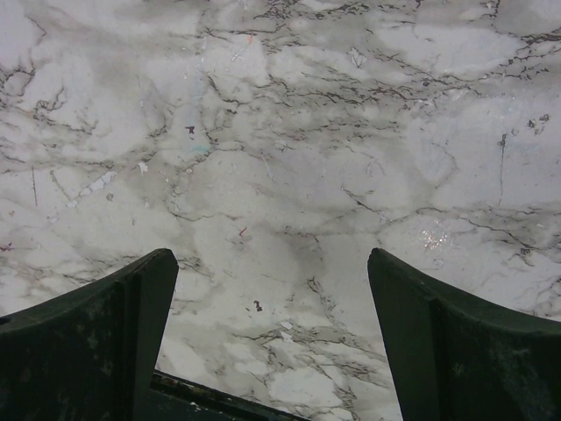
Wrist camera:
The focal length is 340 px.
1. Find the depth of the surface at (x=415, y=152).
0.211 meters
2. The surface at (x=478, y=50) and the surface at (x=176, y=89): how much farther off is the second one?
0.035 meters
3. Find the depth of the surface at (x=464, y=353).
0.070 meters
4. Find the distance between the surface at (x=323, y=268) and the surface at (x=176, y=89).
0.157 meters
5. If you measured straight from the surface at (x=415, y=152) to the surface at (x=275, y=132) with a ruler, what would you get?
0.088 meters
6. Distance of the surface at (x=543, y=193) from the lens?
0.205 meters
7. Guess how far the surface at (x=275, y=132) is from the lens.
0.222 meters
